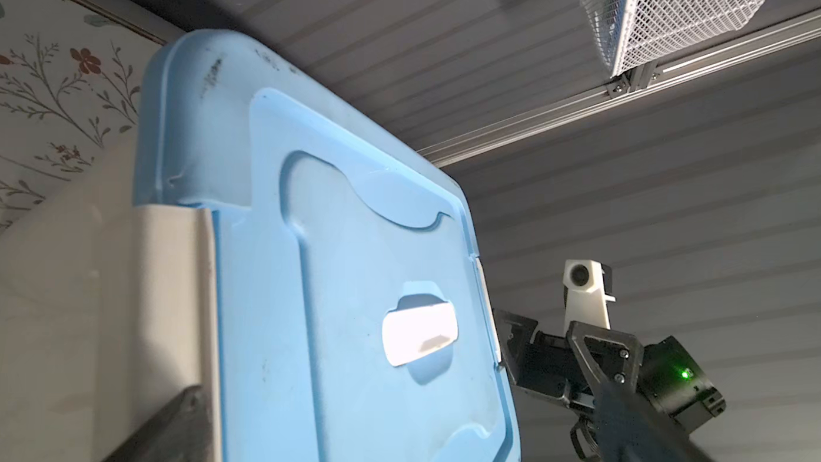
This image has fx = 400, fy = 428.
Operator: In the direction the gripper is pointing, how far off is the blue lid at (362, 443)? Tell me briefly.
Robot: About 1.6 inches.
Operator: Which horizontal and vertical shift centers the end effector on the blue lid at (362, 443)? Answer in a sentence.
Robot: Move the gripper 0.6 inches left and 3.0 inches down.
